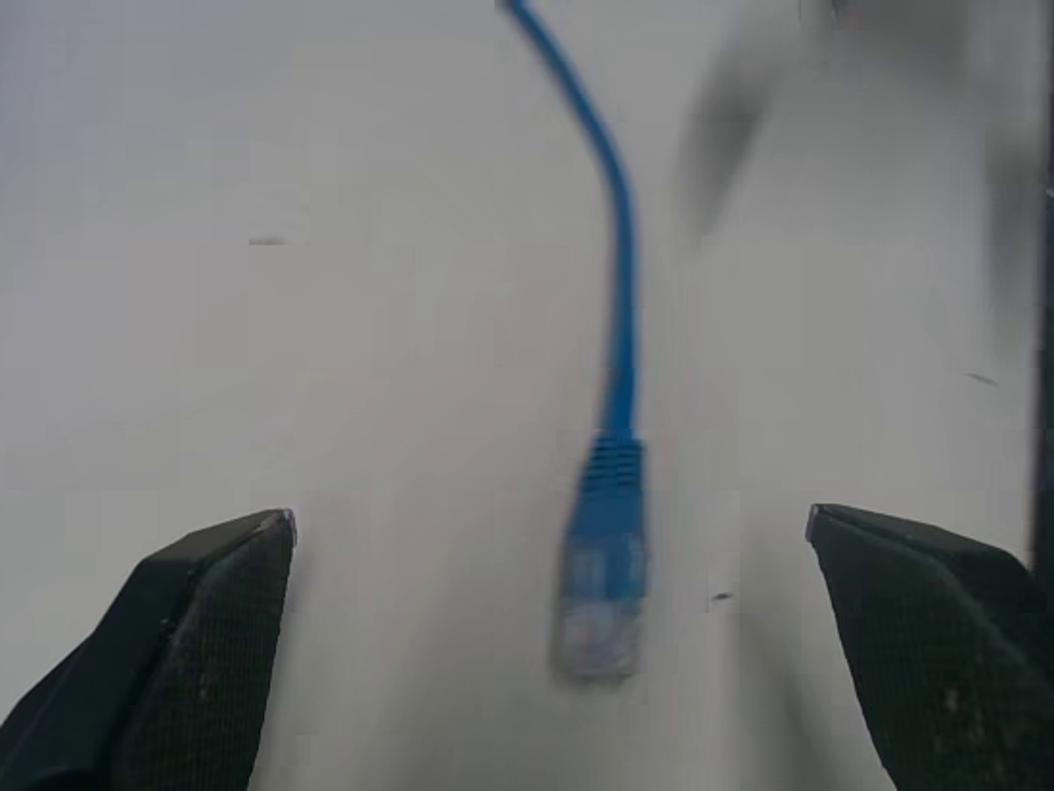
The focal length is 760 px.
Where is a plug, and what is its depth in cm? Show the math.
Position in the image: (602, 579)
Edges: (562, 553), (646, 560)
Size in pixels = sqrt((646 - 562)**2 + (560 - 553)**2) = 84 px
True size ~ 1.4 cm
Distance from the camera = focal length * true size / size in pixels = 760 * 1.4 / 84 = 12.7 cm
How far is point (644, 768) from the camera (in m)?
0.11
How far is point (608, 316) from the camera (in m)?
0.15
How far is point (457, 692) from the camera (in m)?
0.12
